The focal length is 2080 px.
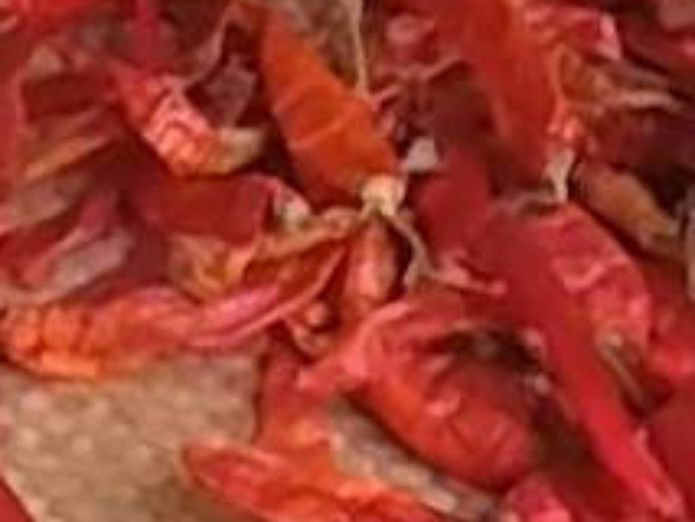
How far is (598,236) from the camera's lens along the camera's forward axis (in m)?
0.49

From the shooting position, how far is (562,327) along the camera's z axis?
17.49 inches

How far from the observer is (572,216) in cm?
49.7

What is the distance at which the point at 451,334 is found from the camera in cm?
46.1

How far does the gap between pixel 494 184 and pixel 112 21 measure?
0.395 feet

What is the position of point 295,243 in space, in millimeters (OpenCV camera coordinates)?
(-12, -4, 469)

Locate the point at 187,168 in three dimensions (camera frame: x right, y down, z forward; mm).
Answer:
(-38, -22, 496)

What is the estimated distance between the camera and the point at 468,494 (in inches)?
17.90

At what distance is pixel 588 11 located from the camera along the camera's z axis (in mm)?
557

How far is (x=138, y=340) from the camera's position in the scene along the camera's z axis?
0.47 metres

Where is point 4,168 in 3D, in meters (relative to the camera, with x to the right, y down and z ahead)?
(-0.083, -0.023, 0.502)

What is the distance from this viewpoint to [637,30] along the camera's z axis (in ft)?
1.81

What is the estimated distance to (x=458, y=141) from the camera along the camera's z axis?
50.9 centimetres
